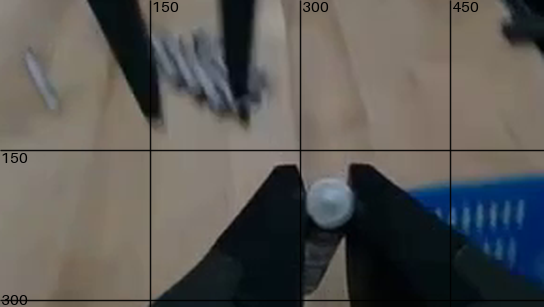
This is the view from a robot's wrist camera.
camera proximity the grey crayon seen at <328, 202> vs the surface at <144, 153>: The grey crayon seen at <328, 202>.
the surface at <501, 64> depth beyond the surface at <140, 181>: 8 cm.
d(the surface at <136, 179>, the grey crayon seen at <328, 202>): 30 cm.
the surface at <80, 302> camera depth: 32 cm.
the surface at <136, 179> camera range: 38 cm.
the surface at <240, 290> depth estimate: 6 cm.
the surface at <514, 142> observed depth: 40 cm.
